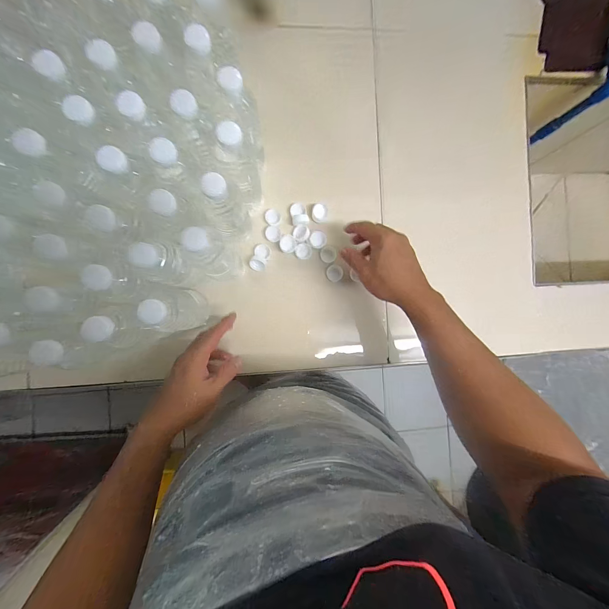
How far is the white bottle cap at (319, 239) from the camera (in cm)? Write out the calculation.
Edges: (317, 230), (317, 249)
Physical span: about 3.2 cm
Span in the image = 249 - 230 = 19 px
Focal length: about 280 px
Distance from the camera = focal length * physical span / span in the image = 280 * 3.2 / 19 = 47.2 cm
